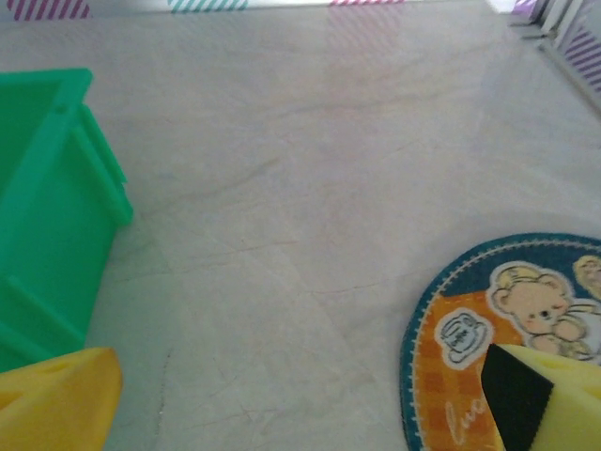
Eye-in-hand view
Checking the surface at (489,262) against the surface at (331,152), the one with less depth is the surface at (489,262).
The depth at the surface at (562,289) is 18 centimeters.
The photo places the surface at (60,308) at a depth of 15 centimeters.
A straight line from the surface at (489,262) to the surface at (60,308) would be 21 centimeters long.
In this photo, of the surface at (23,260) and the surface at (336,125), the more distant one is the surface at (336,125).
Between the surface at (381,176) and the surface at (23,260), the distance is 19 centimeters.
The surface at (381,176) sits 24 centimeters from the camera.
